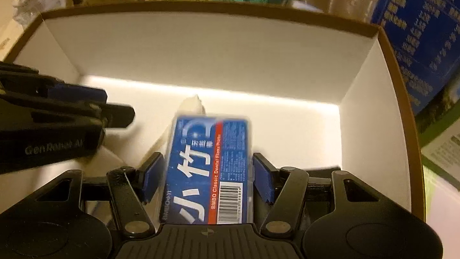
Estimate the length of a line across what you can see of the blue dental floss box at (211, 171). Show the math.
True size: about 4.2 cm
Edges: (166, 167), (248, 175)
Size in pixels = sqrt((248 - 166)^2 + (175 - 167)^2) = 82 px
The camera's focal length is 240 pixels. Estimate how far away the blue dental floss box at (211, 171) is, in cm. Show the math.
Distance from the camera = focal length * true size / size in pixels = 240 * 4.2 / 82 = 12.3 cm
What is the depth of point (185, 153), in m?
0.12
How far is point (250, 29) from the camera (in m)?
0.18
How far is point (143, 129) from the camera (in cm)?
24.5
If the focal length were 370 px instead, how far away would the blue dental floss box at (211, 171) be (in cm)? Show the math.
Distance from the camera = focal length * true size / size in pixels = 370 * 4.2 / 82 = 19.0 cm
